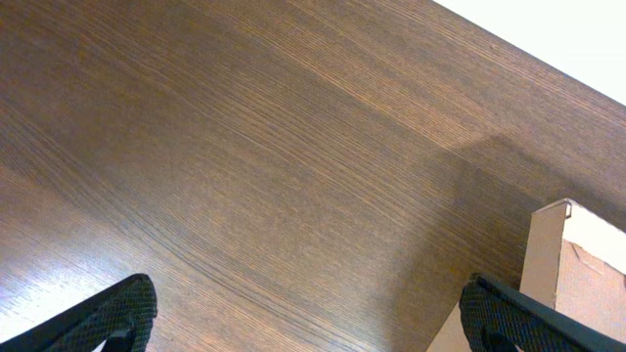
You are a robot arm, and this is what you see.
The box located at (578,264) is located 352 mm from the end effector's fingertips.
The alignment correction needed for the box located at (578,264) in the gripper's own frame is 267 mm right and 147 mm down.
